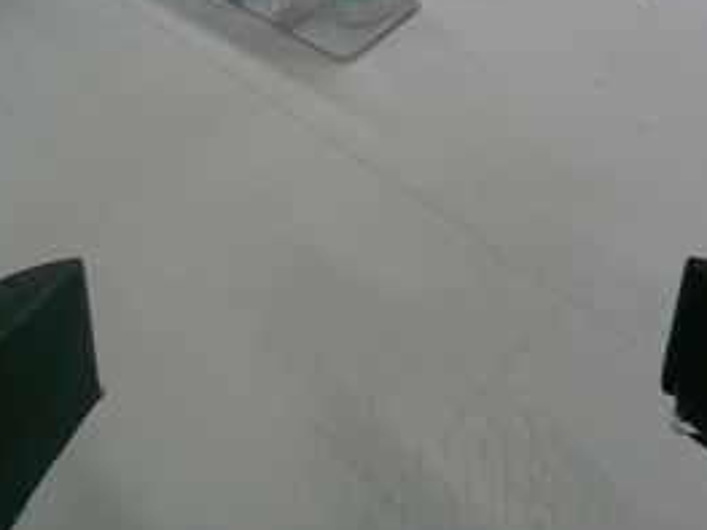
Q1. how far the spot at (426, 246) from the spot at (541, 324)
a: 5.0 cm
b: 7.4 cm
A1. a

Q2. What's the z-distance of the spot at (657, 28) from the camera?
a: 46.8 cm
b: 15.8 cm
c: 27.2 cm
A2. c

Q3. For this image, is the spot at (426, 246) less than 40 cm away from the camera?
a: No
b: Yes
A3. b

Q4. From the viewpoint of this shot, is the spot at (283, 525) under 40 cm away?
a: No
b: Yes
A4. b

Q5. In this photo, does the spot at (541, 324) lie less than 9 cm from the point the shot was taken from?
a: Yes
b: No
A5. b

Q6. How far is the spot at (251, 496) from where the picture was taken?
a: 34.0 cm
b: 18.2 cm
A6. b

